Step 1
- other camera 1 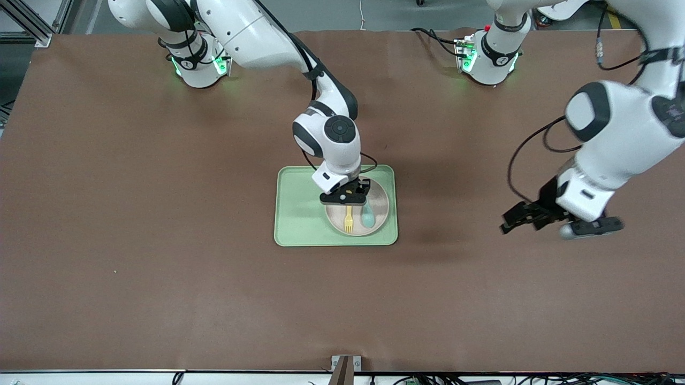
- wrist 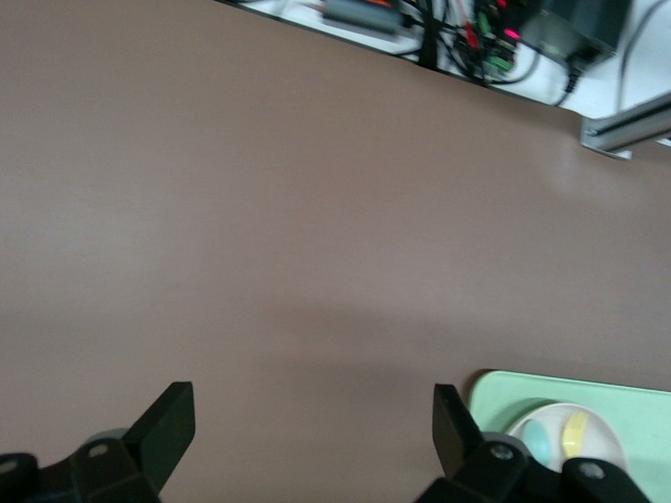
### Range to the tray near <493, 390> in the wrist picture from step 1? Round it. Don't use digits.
forty-eight centimetres

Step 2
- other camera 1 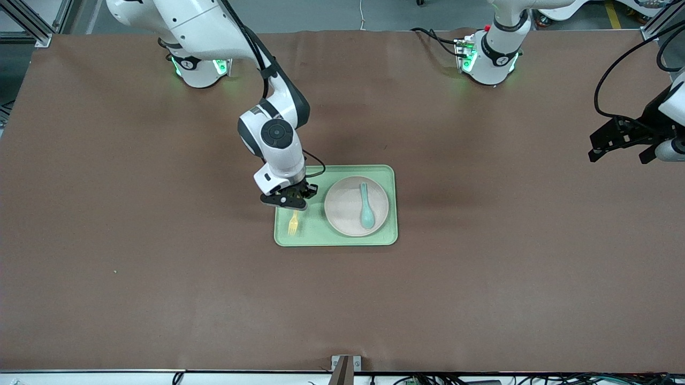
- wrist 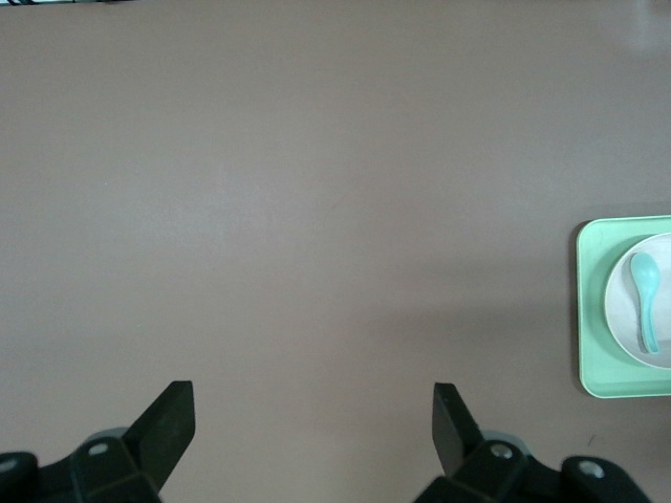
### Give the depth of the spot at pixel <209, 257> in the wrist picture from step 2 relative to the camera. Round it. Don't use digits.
fifty-nine centimetres

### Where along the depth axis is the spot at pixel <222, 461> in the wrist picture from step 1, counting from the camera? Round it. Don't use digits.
forty-one centimetres

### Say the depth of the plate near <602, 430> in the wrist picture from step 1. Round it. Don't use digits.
fifty-one centimetres

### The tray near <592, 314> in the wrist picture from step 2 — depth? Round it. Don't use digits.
fifty-nine centimetres

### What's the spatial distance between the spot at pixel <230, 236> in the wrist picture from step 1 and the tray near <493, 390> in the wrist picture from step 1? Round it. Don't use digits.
thirty-five centimetres

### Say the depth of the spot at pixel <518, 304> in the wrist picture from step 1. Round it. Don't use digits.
fifty centimetres

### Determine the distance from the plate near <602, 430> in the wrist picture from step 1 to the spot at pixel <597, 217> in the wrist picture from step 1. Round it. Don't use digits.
twenty-seven centimetres

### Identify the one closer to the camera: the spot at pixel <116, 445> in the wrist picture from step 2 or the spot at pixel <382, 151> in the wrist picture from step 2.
the spot at pixel <116, 445> in the wrist picture from step 2

